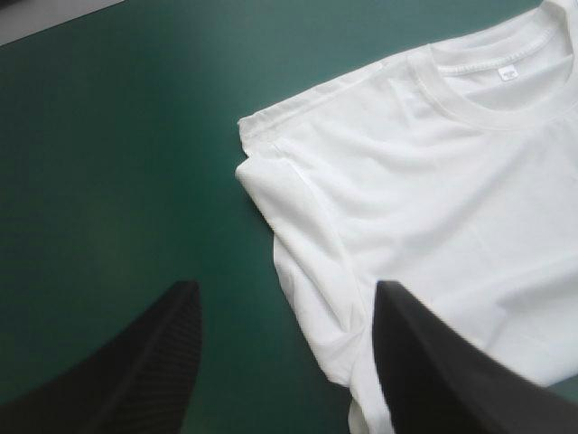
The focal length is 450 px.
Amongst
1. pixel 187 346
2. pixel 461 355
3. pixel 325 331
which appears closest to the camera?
pixel 461 355

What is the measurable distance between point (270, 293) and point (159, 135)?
0.21 metres

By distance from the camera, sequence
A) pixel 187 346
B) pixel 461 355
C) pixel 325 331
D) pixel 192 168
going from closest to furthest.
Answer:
pixel 461 355 → pixel 187 346 → pixel 325 331 → pixel 192 168

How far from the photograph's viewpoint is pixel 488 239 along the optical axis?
373 millimetres

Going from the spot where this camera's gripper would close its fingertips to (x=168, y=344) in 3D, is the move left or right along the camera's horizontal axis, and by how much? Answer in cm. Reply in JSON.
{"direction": "left", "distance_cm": 2.5}

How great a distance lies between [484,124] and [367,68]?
0.13 m

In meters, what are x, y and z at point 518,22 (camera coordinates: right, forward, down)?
(0.240, 0.465, -0.178)

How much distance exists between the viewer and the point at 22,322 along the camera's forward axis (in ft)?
1.33

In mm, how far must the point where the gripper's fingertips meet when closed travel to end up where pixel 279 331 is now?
262

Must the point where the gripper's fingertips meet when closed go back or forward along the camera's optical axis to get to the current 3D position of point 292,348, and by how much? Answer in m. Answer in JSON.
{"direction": "forward", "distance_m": 0.242}

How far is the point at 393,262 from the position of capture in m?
0.37

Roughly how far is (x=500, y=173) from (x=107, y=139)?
1.286 feet

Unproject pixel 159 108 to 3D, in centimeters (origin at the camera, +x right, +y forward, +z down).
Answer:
(-13.8, 49.2, -9.5)

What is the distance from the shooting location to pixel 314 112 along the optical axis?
1.492 ft

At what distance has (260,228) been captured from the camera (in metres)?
0.41

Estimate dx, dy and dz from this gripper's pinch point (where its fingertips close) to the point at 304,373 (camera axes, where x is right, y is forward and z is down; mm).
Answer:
(14, 232, 109)

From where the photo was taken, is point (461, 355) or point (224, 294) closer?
point (461, 355)

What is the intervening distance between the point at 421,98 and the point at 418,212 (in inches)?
4.81

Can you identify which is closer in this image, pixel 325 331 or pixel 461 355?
pixel 461 355

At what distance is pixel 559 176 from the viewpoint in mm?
388

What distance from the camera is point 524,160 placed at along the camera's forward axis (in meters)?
0.40

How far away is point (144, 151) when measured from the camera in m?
0.47

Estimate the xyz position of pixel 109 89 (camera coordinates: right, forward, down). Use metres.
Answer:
(-0.200, 0.514, -0.120)

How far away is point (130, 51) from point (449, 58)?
0.36m

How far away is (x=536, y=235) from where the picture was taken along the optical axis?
0.37 m

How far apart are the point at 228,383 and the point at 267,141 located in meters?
0.23

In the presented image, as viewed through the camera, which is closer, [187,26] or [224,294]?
[224,294]
